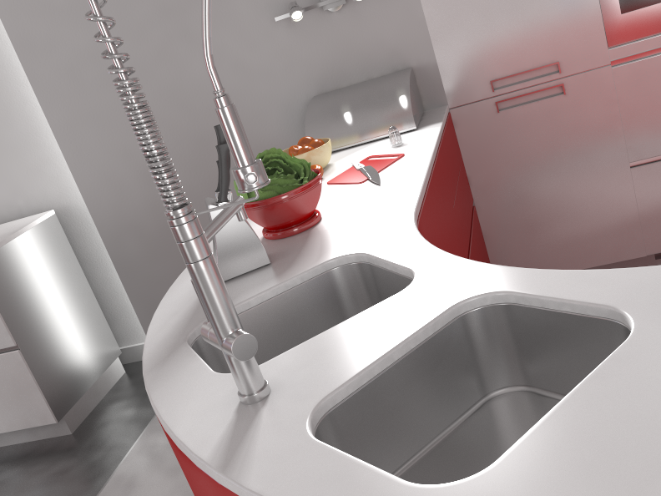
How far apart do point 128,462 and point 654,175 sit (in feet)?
7.55

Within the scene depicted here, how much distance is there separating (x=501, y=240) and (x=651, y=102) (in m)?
0.76

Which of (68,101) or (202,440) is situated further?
(68,101)

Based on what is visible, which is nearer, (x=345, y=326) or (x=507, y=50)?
(x=345, y=326)

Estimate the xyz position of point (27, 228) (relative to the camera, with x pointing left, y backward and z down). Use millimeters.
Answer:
(1342, -3333, -86)

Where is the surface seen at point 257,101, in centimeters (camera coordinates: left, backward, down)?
(29, -298, -58)

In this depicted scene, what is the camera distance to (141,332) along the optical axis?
3.79m

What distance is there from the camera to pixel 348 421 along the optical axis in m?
1.07

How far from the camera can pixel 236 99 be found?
2997mm

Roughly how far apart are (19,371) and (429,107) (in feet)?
6.61

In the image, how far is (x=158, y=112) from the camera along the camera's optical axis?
10.1 ft

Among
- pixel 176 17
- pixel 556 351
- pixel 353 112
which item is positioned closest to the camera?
pixel 556 351

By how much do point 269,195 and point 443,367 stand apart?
77cm

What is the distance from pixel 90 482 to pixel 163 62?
1.66 metres

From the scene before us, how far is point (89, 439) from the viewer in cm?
319

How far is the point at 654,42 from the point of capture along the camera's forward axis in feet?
8.51

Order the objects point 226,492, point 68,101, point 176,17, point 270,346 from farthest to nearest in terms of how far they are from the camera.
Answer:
point 68,101 > point 176,17 > point 270,346 > point 226,492

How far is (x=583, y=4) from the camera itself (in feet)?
8.52

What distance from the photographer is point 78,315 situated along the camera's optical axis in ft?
11.6

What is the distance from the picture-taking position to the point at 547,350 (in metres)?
1.16

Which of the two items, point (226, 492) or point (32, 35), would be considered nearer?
point (226, 492)

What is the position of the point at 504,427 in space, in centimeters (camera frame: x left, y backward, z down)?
(-27, -115, 28)

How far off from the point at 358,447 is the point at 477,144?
198cm
